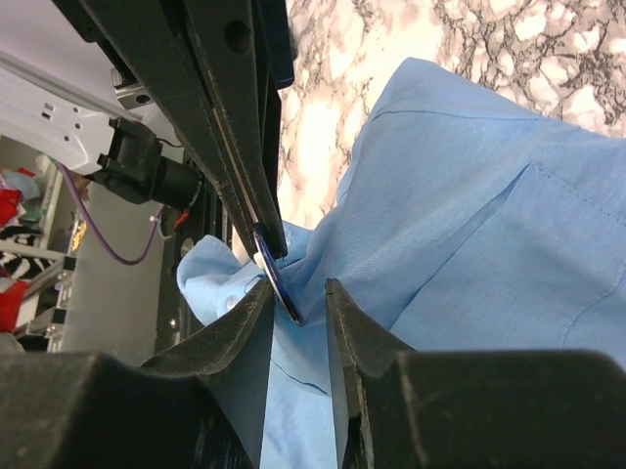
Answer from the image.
(1) What's the left-right separation from the fingertips to the pocket in millimetres? Positive means left.
Solution: -99
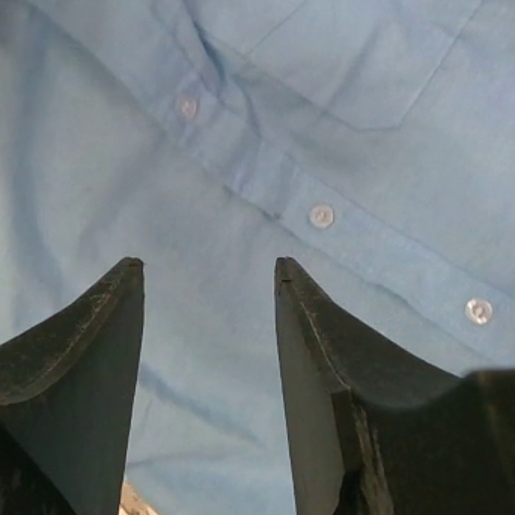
(2) What's the left-right separation from the fingertips to the shirt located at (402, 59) in millimetres? Use signs: + is left.
Solution: -88
